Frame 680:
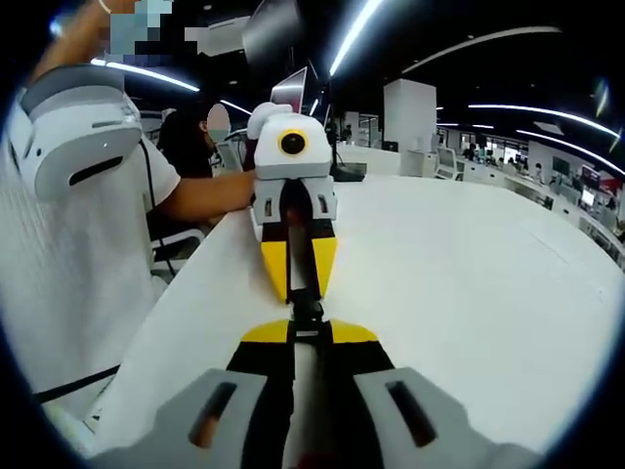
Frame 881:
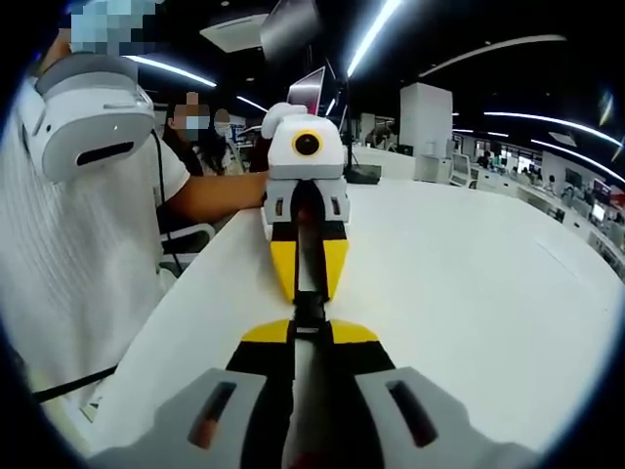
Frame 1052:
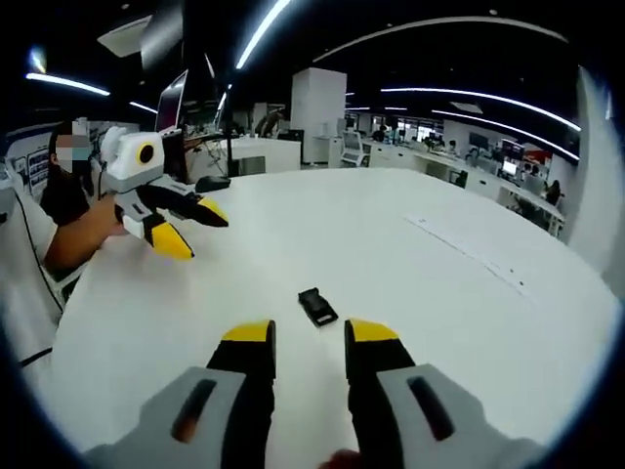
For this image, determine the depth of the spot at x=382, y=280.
Looks like 21.1 cm.
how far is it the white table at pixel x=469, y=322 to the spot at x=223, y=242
That's roughly 31.2 cm.
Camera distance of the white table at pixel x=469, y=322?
14.8 cm or so.
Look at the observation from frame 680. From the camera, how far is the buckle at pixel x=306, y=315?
That's 13.3 cm.
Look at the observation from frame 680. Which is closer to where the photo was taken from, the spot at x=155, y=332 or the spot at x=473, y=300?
The spot at x=155, y=332 is the nearer one.
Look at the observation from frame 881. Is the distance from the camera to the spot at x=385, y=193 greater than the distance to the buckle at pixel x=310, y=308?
Yes
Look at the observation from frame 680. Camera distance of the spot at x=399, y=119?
It's 367.1 cm away.
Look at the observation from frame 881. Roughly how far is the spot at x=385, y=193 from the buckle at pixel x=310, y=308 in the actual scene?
The distance is about 37.4 cm.
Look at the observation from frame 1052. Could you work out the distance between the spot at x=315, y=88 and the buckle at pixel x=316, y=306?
Somewhere around 474.4 cm.
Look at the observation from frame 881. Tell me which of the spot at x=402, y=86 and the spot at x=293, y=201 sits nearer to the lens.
The spot at x=293, y=201 is nearer the lens.
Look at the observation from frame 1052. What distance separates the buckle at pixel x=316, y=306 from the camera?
Depth: 17.1 cm.
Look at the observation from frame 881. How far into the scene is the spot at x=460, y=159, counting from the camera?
I'd say 234.6 cm.
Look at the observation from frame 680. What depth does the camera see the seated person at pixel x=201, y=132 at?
That's 69.1 cm.
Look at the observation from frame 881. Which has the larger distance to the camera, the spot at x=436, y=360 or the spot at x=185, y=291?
The spot at x=185, y=291 is more distant.
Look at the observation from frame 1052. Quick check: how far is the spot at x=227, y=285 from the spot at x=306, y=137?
Somewhere around 444.2 cm.
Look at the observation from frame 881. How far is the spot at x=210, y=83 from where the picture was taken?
354.0 cm.
